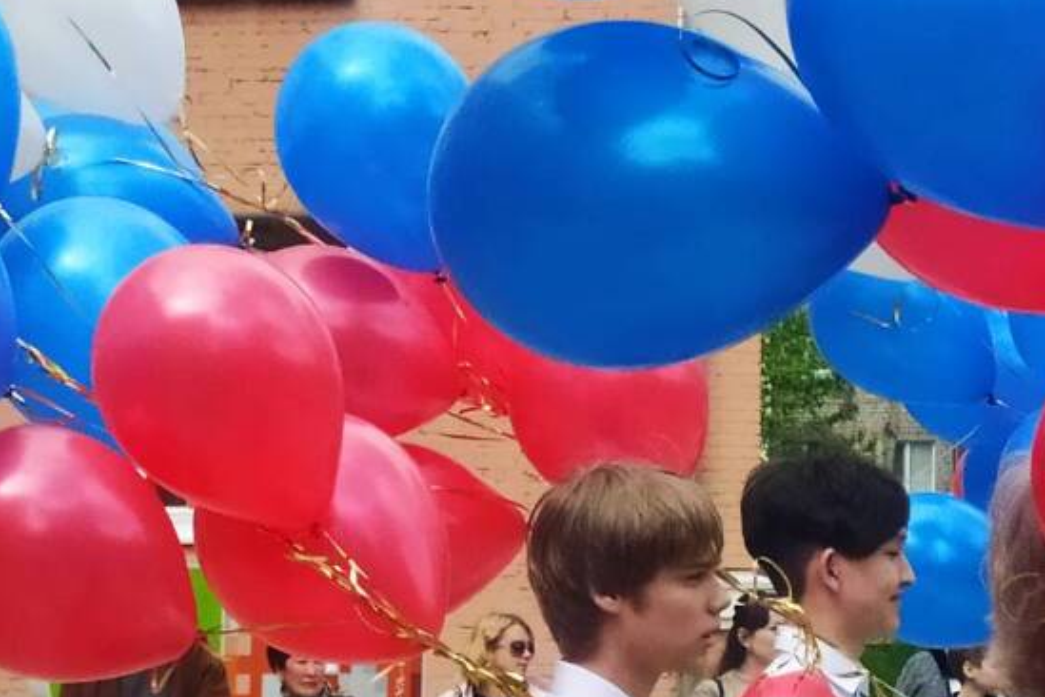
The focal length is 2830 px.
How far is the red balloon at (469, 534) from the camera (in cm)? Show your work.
Opposite edges: (411, 443), (456, 611)
Actual size: about 26.0 cm
Size in pixels = sqrt((456 - 411)^2 + (611 - 443)^2) = 174 px
Depth = focal length * actual size / size in pixels = 2830 * 26.0 / 174 = 422.9 cm
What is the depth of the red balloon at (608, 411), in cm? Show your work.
Opposite edges: (507, 413), (709, 422)
Actual size: about 29.0 cm
Size in pixels = sqrt((709 - 507)^2 + (422 - 413)^2) = 202 px
Depth = focal length * actual size / size in pixels = 2830 * 29.0 / 202 = 406.3 cm
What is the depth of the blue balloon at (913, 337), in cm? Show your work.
Opposite edges: (808, 309), (995, 371)
Actual size: about 30.5 cm
Size in pixels = sqrt((995 - 808)^2 + (371 - 309)^2) = 197 px
Depth = focal length * actual size / size in pixels = 2830 * 30.5 / 197 = 438.1 cm
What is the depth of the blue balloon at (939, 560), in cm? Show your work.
Opposite edges: (954, 496), (942, 649)
Actual size: about 26.1 cm
Size in pixels = sqrt((954 - 942)^2 + (649 - 496)^2) = 153 px
Depth = focal length * actual size / size in pixels = 2830 * 26.1 / 153 = 482.8 cm
